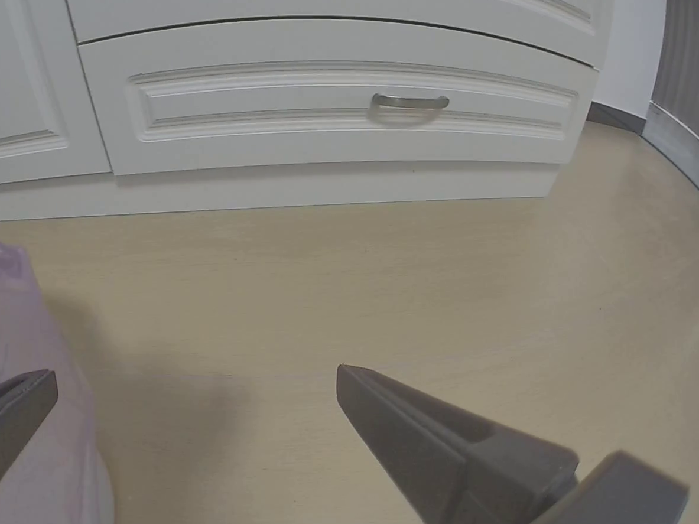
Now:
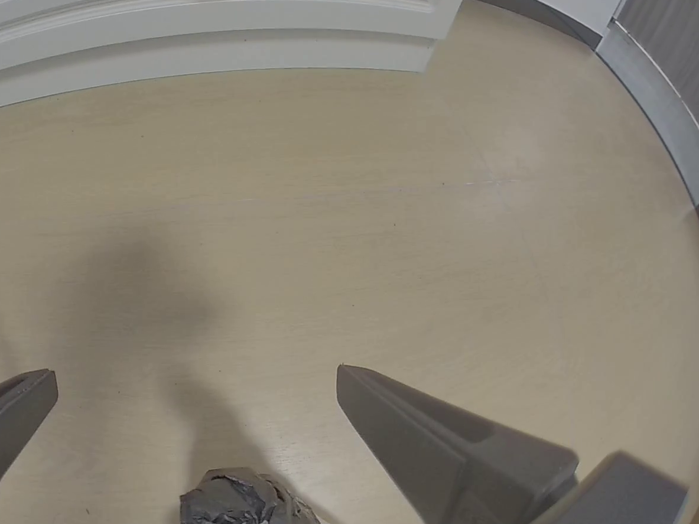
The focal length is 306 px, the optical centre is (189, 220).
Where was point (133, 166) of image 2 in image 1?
[327, 310]
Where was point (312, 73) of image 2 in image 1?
[465, 205]
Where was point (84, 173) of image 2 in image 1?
[265, 314]
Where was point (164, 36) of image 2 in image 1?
[343, 161]
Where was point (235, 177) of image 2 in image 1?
[443, 324]
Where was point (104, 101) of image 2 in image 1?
[263, 226]
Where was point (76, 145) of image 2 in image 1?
[244, 276]
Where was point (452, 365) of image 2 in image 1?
out of view
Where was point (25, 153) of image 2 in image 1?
[173, 277]
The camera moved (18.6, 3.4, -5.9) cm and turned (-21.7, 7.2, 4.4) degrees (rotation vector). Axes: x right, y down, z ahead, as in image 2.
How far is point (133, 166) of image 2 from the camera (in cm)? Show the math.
Same point in image 1: (327, 310)
Lens distortion: too large to triangulate
Depth ≈ 39.6 cm
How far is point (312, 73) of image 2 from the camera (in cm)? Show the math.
Same point in image 1: (465, 205)
Lens distortion: too large to triangulate
Depth ≈ 46.6 cm
